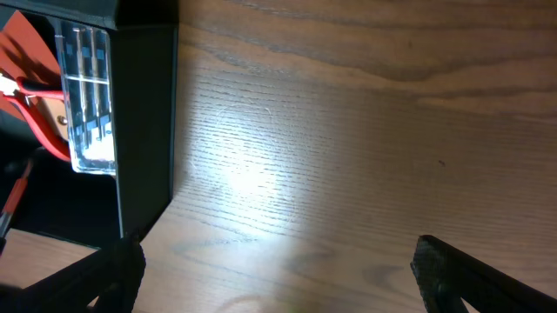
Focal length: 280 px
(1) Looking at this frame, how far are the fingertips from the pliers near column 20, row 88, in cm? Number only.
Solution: 26.3
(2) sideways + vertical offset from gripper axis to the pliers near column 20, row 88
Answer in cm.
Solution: left by 20.9, then up by 2.6
